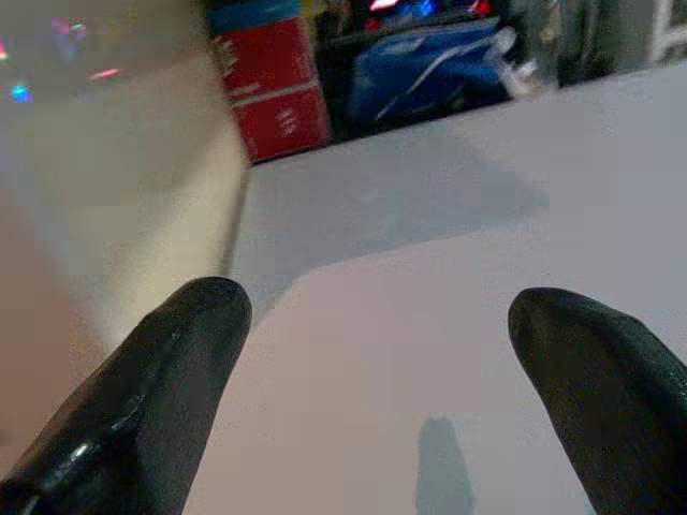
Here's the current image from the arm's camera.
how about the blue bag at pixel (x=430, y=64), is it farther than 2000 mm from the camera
No

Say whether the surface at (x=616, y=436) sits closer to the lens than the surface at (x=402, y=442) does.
Yes

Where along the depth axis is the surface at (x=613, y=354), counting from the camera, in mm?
Approximately 70 mm

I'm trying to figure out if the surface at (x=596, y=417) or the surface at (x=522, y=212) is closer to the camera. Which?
The surface at (x=596, y=417)

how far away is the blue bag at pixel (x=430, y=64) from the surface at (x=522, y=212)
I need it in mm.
Approximately 499 mm

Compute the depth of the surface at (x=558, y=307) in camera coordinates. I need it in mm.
Approximately 87 mm

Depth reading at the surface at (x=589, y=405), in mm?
Approximately 75 mm

